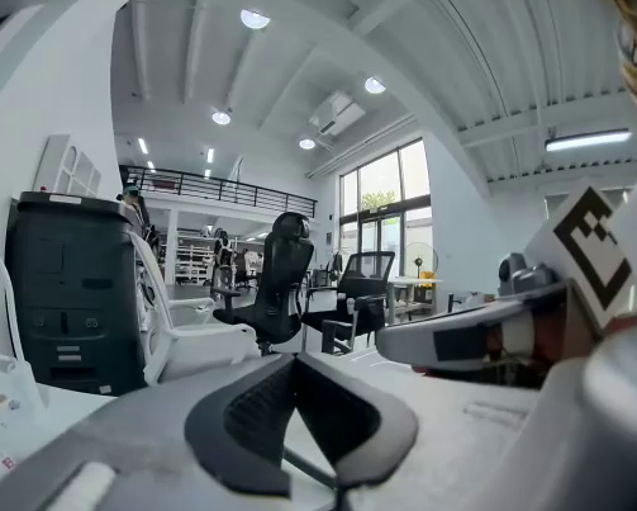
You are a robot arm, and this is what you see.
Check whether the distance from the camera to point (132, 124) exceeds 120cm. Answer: Yep.
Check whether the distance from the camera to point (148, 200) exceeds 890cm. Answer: Nope.
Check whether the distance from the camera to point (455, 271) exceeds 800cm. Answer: Nope.
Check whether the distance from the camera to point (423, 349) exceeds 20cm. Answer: Nope.
